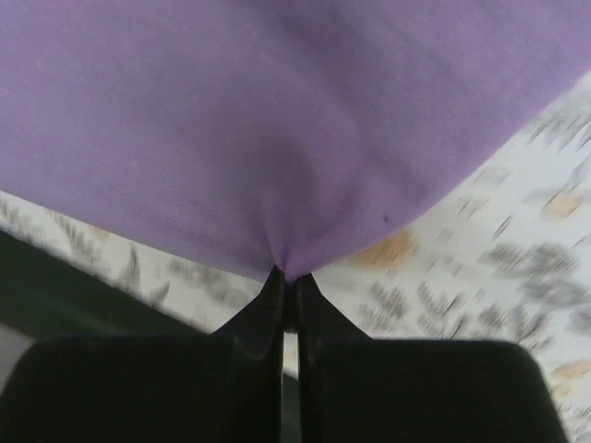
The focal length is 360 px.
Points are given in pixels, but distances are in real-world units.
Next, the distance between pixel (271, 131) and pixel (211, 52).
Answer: 1.2in
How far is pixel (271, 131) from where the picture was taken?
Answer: 4.8in
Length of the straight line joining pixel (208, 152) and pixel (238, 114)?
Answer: 0.7in
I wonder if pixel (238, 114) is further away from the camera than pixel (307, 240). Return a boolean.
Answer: false
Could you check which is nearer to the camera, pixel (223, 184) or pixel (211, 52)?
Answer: pixel (211, 52)
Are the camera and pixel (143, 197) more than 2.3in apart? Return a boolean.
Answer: true
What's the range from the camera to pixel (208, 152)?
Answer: 5.1in
